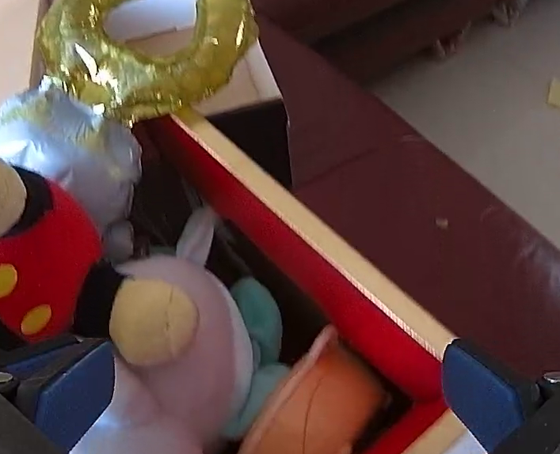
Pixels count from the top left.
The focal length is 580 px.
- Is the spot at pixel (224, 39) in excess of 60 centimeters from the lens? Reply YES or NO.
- NO
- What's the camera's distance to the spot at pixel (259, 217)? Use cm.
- 27.8 centimeters
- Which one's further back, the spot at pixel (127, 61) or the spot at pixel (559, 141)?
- The spot at pixel (559, 141)
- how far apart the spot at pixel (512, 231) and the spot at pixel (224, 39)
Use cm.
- 39.1 centimeters
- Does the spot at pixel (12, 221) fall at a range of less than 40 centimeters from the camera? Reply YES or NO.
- YES
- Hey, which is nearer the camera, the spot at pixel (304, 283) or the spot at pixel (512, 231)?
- The spot at pixel (304, 283)
